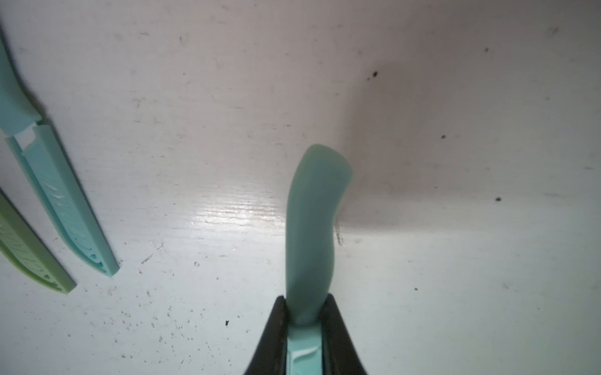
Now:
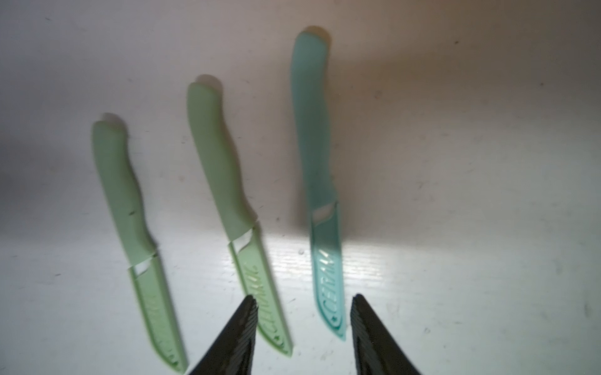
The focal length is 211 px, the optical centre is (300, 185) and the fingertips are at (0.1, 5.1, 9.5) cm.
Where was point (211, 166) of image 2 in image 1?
out of view
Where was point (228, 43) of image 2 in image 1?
out of view
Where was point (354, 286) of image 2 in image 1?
[108, 222]
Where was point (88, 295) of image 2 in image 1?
out of view
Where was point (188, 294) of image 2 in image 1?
out of view
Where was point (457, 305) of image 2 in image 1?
[217, 238]
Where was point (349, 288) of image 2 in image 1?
[105, 225]
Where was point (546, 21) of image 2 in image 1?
out of view
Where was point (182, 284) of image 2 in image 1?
out of view
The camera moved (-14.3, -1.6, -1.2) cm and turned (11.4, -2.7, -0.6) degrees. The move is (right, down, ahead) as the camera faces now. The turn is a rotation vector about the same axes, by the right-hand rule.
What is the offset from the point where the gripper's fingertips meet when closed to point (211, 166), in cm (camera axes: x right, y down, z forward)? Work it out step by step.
In image 1: out of view, so can't triangulate
Depth ≈ 12.9 cm
Right of the camera = (x − centre x) × depth ÷ focal length = (211 − 300) × 12.9 ÷ 211 = -5.4 cm
Down from the camera = (y − centre y) × depth ÷ focal length = (166 − 185) × 12.9 ÷ 211 = -1.2 cm
From the fingertips = (right, down, depth) − fingertips = (-5.4, -1.2, 12.9) − (0.1, 5.1, 9.5) = (-5.5, -6.3, 3.4) cm
Between the fingers? no
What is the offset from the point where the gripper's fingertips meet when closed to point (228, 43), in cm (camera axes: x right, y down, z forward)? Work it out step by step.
In image 1: out of view, so can't triangulate
Depth ≈ 11.8 cm
Right of the camera ≈ -4.1 cm
Down from the camera ≈ -7.4 cm
From the fingertips = (right, down, depth) − fingertips = (-4.1, -7.4, 11.8) − (0.1, 5.1, 9.5) = (-4.2, -12.5, 2.3) cm
Between the fingers? no
